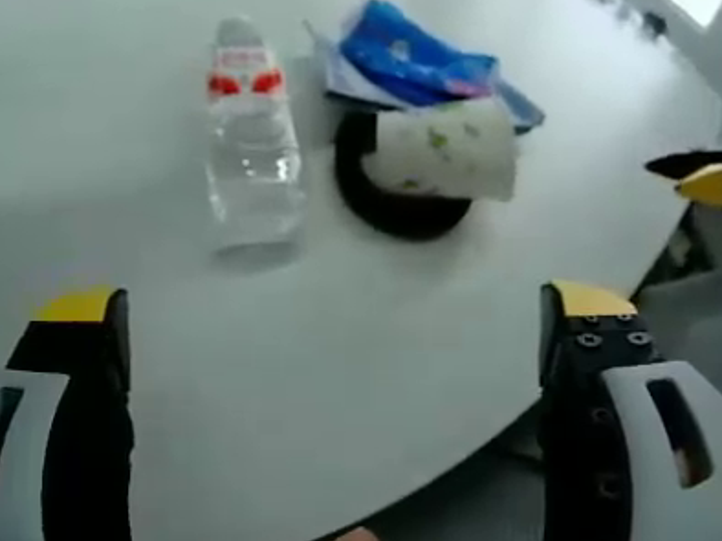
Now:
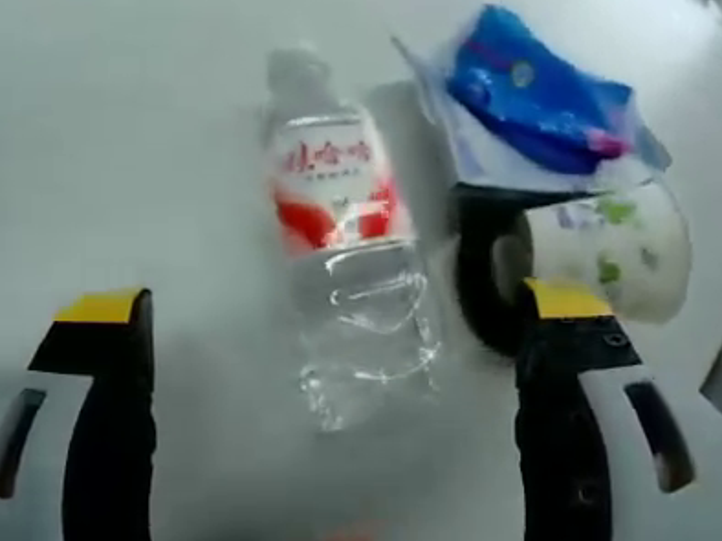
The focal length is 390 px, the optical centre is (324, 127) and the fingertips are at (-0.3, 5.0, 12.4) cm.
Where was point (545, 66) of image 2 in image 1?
[419, 42]
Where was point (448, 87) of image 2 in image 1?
[342, 52]
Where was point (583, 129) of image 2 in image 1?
[444, 79]
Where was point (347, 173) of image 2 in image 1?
[251, 66]
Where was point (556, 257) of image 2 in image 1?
[394, 129]
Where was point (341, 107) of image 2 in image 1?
[255, 38]
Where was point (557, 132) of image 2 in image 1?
[422, 80]
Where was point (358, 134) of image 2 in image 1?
[260, 50]
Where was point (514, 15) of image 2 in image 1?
[393, 7]
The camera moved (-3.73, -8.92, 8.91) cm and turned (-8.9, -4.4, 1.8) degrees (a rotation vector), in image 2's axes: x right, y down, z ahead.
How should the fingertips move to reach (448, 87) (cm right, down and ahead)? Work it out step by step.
Same point in image 1: (342, 52)
Lens distortion: small
Corrected for the turn = (342, 52) rotated by (8.9, 4.4, -1.8) degrees = (370, -15)
Disparity in y = -15 - 87 = -102 px
Pixels from centre = -15 - 127 = -142 px
Depth = (focal length * move down - pixels from centre * move ahead) / disparity = (390 * (-8.92) - (-142) * 8.91) / (-102) = (-3478.8 - (-1265.22)) / (-102) = -2213.58 / (-102) = 21.7 cm
Right of the camera: about 7.1 cm
Down from the camera: about -2.3 cm
From the fingertips = (right, down, depth) - fingertips = (7.1, -2.3, 21.7) - (-0.3, 5.0, 12.4) = (7.4, -7.3, 9.3) cm
Would closing now pinch that exact spot? no
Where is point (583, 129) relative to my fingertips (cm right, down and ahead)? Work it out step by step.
Same point in image 1: (444, 79)
Lens distortion: large, but it mostly cancels out here
Corrected for the turn = (444, 79) rotated by (8.9, 4.4, -1.8) degrees = (480, 9)
Disparity in y = 9 - 129 = -120 px
Pixels from centre = 9 - 127 = -118 px
Depth = (focal length * move down - pixels from centre * move ahead) / disparity = (390 * (-8.92) - (-118) * 8.91) / (-120) = (-3478.8 - (-1051.38)) / (-120) = -2427.42 / (-120) = 20.2 cm
Right of the camera: about 16.0 cm
Down from the camera: about 0.1 cm
From the fingertips = (right, down, depth) - fingertips = (16.0, 0.1, 20.2) - (-0.3, 5.0, 12.4) = (16.3, -4.9, 7.8) cm
Would closing now pinch that exact spot? no
